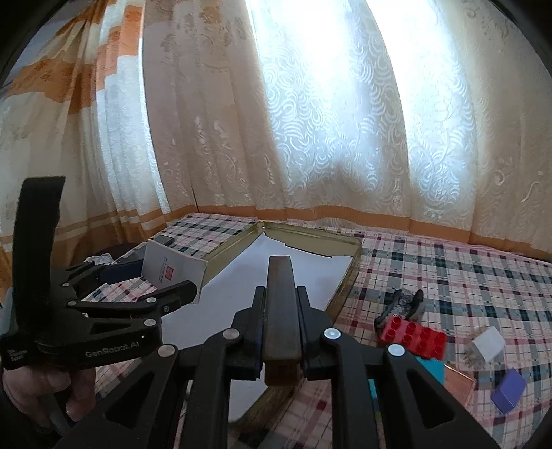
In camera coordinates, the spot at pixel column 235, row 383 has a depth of 16.7 cm.
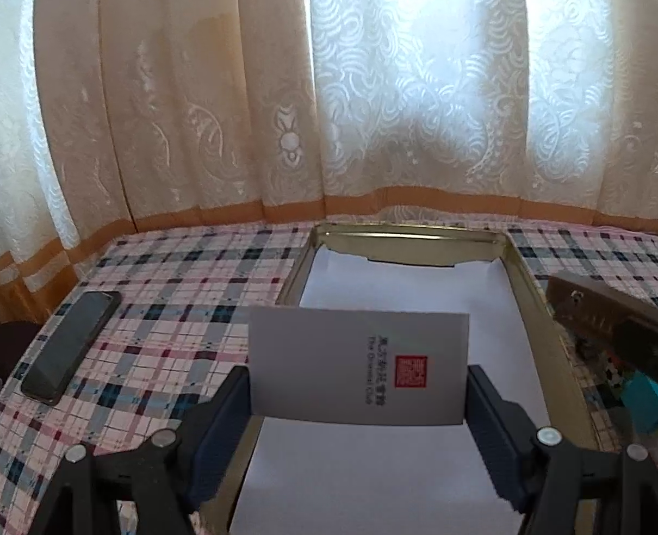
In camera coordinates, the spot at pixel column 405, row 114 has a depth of 39.0 cm.
